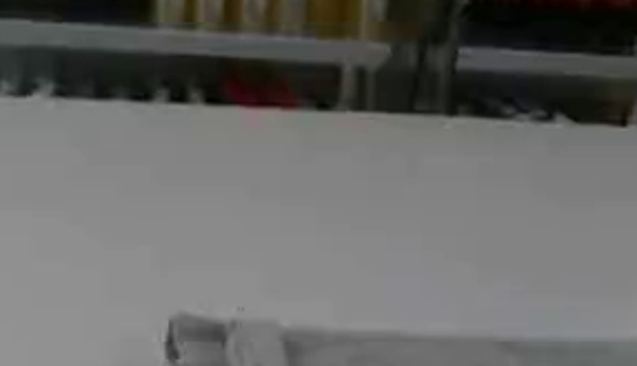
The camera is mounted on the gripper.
Work out how far the spot at pixel <385, 87> is from the camera's viewpoint. 143.0 centimetres
Find the depth of the spot at pixel <132, 200>. 38.9 centimetres
Pick the nearer of the spot at pixel <198, 351> and the spot at pixel <587, 58>. The spot at pixel <198, 351>
For the spot at pixel <9, 253> and the spot at pixel <327, 118>, which is farther from the camera? The spot at pixel <327, 118>
